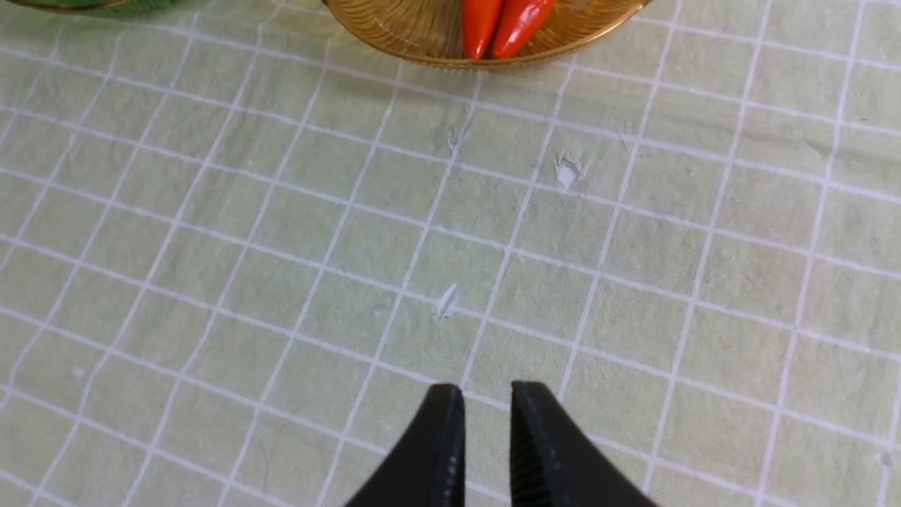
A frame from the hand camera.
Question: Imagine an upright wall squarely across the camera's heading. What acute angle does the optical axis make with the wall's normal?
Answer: 69°.

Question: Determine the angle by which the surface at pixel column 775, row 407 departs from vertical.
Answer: 90°.

